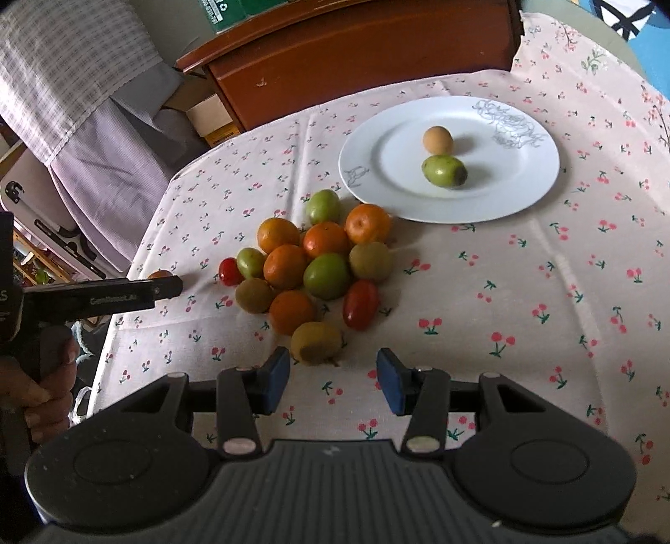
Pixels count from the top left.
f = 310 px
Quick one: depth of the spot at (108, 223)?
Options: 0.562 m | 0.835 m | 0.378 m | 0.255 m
0.562 m
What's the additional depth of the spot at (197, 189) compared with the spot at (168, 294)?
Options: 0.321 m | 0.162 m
0.162 m
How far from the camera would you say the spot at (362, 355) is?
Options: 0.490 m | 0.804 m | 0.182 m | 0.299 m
0.182 m
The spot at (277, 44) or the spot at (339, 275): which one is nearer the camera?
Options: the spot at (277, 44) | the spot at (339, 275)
the spot at (339, 275)
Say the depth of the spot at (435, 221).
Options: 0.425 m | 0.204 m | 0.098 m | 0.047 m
0.204 m
